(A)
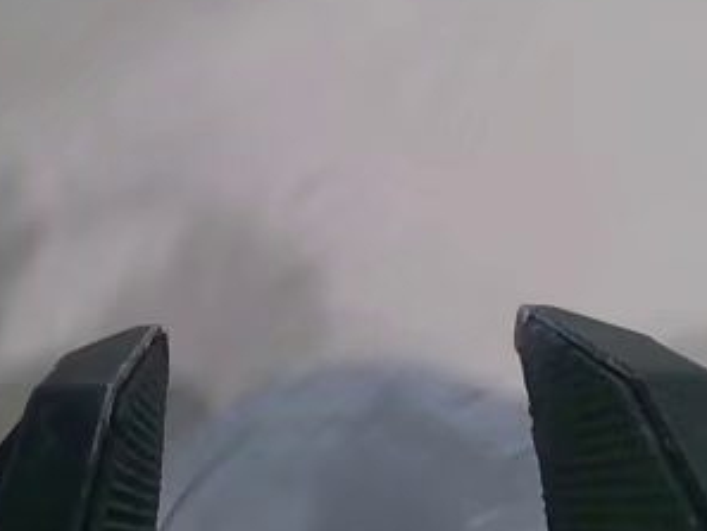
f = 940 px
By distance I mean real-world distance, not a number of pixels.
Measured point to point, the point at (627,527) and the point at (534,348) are 3 cm apart.
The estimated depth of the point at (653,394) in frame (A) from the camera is 8 cm.
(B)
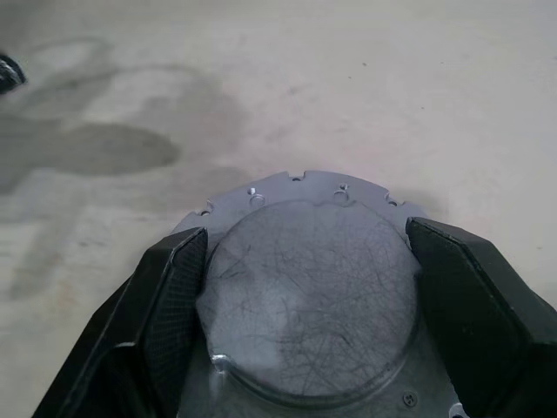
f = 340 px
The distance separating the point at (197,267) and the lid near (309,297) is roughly 3 cm.
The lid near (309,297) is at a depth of 9 cm.
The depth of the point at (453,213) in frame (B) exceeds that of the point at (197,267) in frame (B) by 5 cm.
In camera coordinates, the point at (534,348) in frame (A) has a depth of 10 cm.
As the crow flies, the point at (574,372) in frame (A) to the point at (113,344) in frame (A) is 4 cm.
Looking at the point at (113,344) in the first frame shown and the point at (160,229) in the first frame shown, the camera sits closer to the point at (113,344) in the first frame shown.
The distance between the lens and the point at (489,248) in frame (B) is 7 cm.
